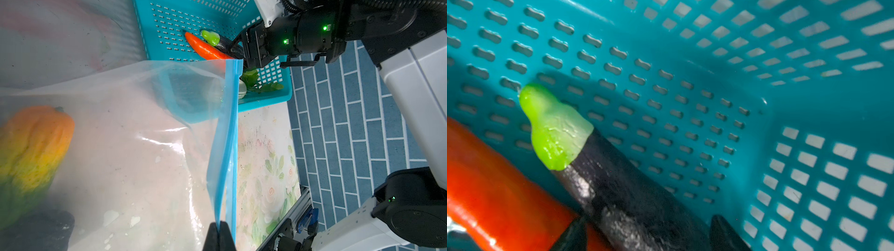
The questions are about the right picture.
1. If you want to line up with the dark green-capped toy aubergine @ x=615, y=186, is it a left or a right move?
left
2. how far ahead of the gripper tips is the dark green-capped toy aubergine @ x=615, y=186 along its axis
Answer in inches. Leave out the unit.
0.4
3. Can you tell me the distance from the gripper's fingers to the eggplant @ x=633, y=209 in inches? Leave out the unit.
0.3
